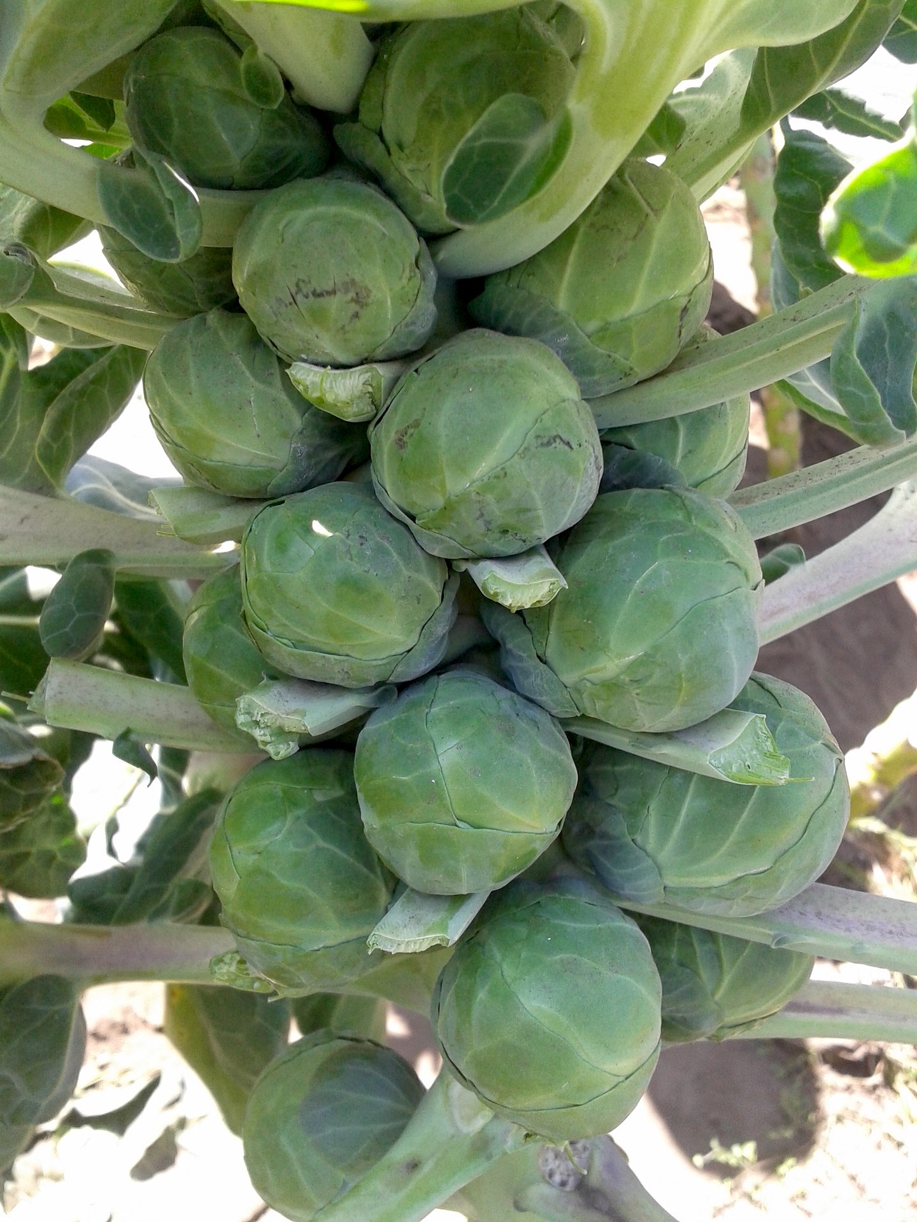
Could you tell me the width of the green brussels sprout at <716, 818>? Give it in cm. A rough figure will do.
Around 4 cm across.
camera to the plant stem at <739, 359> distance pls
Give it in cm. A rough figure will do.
It's 26 cm away.
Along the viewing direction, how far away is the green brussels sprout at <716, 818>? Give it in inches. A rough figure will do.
Estimated at 11 in.
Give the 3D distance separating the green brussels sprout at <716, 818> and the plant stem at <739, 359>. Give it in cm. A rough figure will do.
That's roughly 8 cm.
